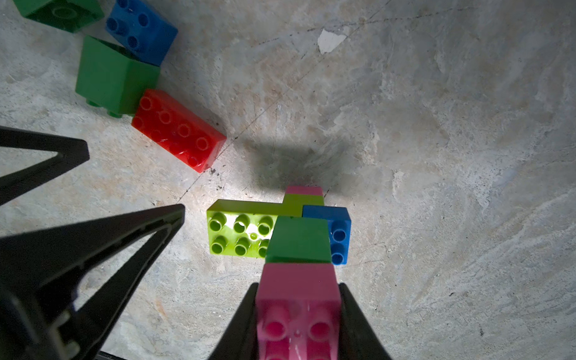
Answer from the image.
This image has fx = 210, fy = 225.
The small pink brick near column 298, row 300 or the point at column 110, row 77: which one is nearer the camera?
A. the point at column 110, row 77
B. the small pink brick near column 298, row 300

B

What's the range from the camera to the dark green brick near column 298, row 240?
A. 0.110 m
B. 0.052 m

A

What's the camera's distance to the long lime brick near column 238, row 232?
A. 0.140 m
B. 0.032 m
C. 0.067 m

A

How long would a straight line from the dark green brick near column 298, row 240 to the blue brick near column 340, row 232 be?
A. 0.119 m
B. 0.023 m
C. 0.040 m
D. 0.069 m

C

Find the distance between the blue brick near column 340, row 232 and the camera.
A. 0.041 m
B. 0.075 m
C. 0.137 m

C

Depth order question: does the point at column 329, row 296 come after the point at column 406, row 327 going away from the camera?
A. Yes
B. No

B

